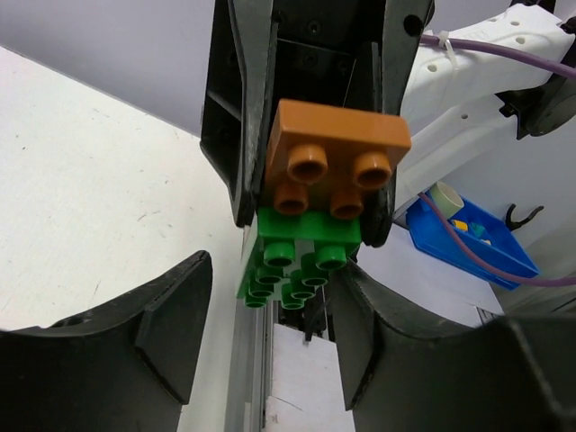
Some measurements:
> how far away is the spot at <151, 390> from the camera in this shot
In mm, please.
85 mm
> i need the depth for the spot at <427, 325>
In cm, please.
7.1 cm
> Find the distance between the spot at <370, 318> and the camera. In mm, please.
80 mm
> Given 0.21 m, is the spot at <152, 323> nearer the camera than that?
yes
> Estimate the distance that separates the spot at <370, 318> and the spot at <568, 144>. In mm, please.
957 mm
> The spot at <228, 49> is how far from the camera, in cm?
13.3 cm
